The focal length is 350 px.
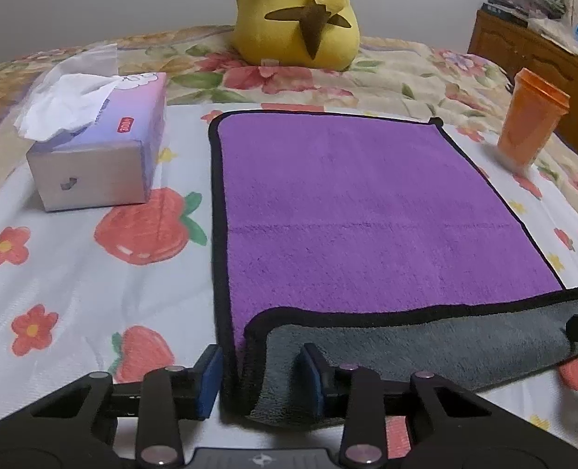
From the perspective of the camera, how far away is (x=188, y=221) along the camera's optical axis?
0.764 ft

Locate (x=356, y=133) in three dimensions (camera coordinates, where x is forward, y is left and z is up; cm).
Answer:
(36.1, -7.4, 11.0)

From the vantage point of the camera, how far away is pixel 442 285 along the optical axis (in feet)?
0.717

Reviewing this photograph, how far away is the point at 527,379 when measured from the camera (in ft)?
0.571

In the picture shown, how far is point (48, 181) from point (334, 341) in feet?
0.729

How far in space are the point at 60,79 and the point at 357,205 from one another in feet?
0.900

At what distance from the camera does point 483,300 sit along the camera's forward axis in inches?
8.44

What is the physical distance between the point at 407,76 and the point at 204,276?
25.57 inches

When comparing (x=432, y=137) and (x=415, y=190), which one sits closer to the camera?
(x=415, y=190)

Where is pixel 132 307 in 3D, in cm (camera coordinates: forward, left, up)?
(17.7, 8.8, -4.0)

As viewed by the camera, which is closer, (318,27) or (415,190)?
(415,190)

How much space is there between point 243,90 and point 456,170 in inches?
12.27

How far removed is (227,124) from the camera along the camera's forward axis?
34.0cm

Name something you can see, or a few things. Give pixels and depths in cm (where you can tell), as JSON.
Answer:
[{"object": "purple towel", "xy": [373, 212], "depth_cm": 26.4}, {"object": "grey band", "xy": [424, 346]}, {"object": "tissue box", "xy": [98, 156], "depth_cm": 20.6}, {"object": "yellow plush toy", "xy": [298, 7], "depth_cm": 49.1}]

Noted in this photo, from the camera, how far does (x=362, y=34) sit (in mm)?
1495

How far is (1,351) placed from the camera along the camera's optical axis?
137 millimetres

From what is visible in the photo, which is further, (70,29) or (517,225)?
(70,29)

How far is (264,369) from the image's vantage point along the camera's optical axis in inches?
5.22
